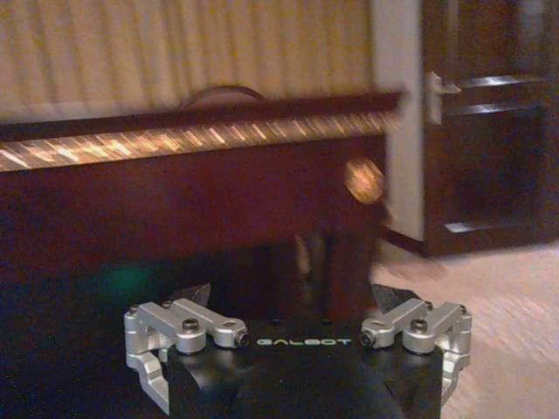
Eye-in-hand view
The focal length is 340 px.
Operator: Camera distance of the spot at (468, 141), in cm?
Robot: approx. 163.6 centimetres
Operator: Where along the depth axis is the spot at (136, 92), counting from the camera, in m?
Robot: approx. 1.867 metres
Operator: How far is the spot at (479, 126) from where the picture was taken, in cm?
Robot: approx. 161.3 centimetres
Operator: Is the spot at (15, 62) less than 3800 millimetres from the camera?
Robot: yep
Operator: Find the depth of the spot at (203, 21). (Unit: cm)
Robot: approx. 190.3 centimetres
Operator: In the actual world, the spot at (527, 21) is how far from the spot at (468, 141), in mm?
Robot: approx. 561 millimetres
